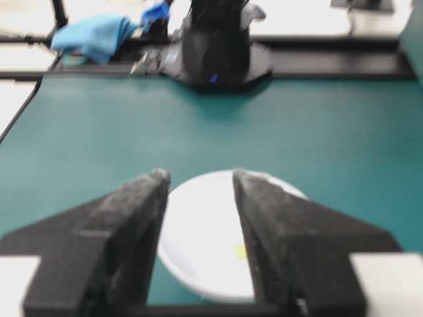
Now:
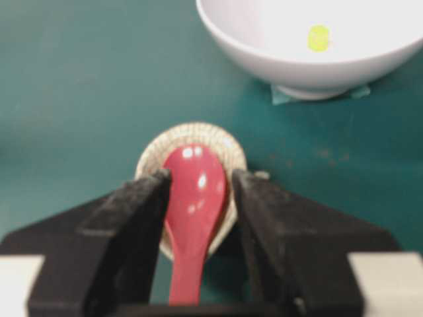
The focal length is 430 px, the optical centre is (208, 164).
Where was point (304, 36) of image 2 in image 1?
[229, 246]
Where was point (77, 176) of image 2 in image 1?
out of view
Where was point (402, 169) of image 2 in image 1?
out of view
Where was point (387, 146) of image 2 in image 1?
out of view
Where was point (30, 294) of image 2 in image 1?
on the gripper
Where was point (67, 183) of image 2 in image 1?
out of view
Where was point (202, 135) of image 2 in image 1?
out of view
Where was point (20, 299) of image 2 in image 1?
on the gripper
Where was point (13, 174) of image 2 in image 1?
out of view
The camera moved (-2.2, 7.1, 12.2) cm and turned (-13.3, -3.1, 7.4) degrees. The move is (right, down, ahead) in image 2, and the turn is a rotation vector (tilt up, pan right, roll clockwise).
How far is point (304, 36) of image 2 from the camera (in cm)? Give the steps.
Match in image 1: (229, 246)
Lens distortion: small
With the camera's turn undone = (229, 246) rotated by (13.3, 3.1, -7.4) degrees = (256, 141)
Parallax in y = 141 - 36 = 105 px
Pixels from centre = 141 - 164 = -23 px
Depth = (focal length * move down - pixels from centre * move ahead) / parallax = (430 * 7.1 - (-23) * 12.2) / 105 = (3053 - (-280.6)) / 105 = 3333.6 / 105 = 31.7 cm
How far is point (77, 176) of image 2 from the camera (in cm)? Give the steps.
Match in image 1: out of view, so can't triangulate
Depth by eye ~ 27.9 cm
